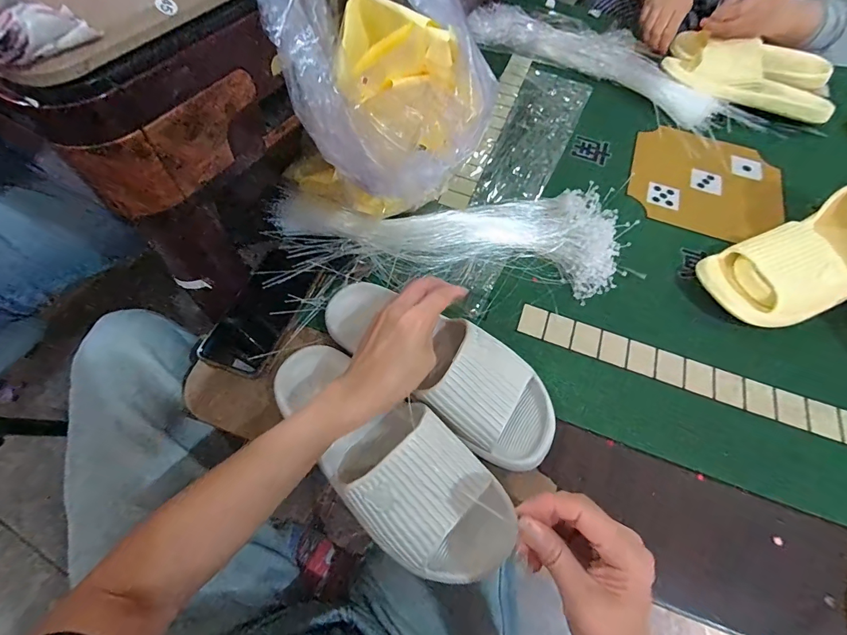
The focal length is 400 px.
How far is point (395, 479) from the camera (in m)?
0.312
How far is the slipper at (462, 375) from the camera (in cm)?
39.0
